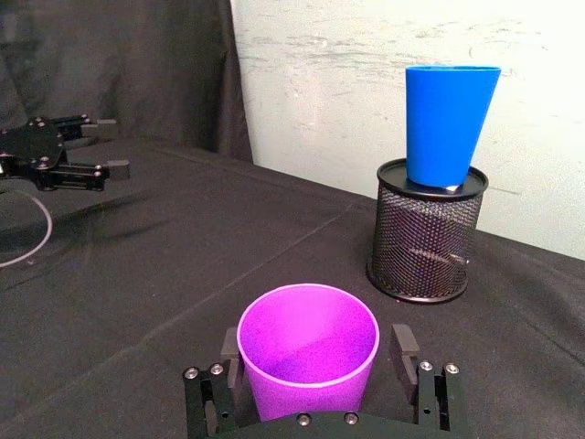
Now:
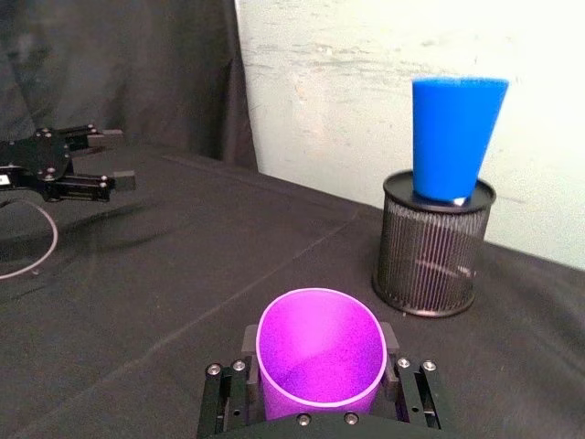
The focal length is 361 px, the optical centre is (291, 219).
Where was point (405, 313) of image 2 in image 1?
[398, 299]
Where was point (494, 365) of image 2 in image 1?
[486, 348]
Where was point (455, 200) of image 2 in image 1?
[448, 188]
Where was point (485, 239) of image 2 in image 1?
[477, 227]
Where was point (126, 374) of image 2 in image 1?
[122, 360]
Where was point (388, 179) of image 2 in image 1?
[382, 168]
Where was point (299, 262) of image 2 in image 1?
[294, 251]
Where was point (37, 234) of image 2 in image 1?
[32, 225]
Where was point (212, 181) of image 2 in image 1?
[207, 173]
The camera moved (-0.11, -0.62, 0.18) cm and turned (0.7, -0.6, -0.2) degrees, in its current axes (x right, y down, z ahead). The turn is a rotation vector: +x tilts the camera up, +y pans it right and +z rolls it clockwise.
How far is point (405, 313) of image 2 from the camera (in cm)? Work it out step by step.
In image 1: (398, 299)
Lens distortion: small
Corrected for the turn = (398, 299) rotated by (-0.7, 0.6, 0.2) degrees = (402, 304)
Parallax in y = 304 - 313 = -9 px, too small to triangulate
Depth by eye ≈ 29.5 cm
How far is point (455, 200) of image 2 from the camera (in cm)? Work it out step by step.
In image 1: (448, 188)
Lens distortion: small
Corrected for the turn = (448, 188) rotated by (-0.7, 0.6, 0.2) degrees = (452, 193)
Parallax in y = 193 - 200 = -7 px, too small to triangulate
Depth by eye ≈ 26.4 cm
